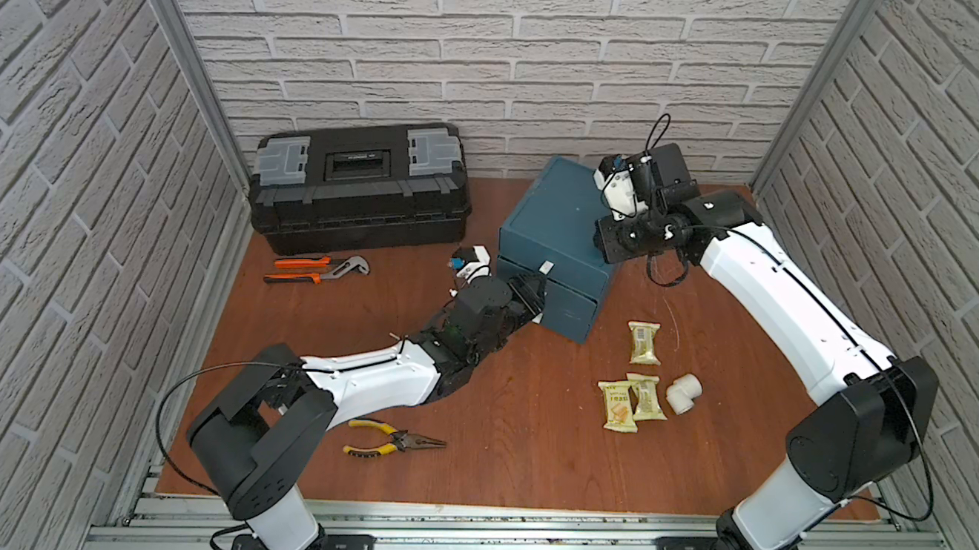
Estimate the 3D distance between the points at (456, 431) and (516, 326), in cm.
22.8
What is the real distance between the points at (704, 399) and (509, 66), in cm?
70.3
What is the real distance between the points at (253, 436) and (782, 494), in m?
0.542
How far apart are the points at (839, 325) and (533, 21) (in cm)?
71.4
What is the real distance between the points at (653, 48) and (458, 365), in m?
0.719
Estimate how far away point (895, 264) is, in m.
0.861
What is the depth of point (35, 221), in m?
0.667
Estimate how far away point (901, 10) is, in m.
0.859
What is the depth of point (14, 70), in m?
0.630
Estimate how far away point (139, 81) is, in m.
0.877
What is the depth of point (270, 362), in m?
0.488
